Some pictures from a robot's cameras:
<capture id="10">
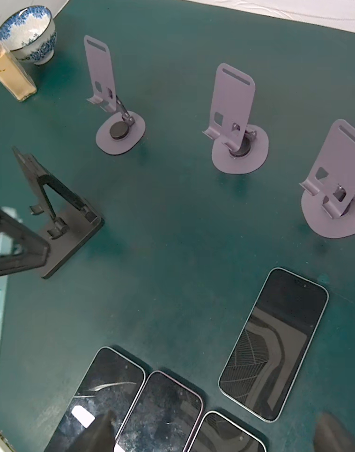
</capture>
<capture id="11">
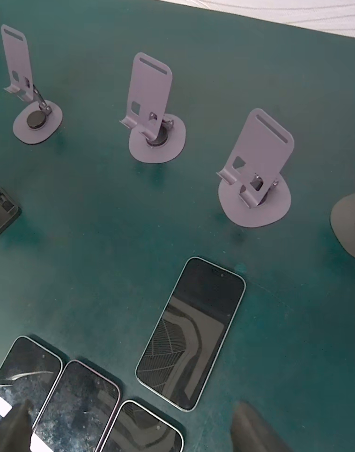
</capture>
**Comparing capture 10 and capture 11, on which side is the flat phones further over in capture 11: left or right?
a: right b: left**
b

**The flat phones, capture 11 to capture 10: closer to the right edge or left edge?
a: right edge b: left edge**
a

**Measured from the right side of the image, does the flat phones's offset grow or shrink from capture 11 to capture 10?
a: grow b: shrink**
b

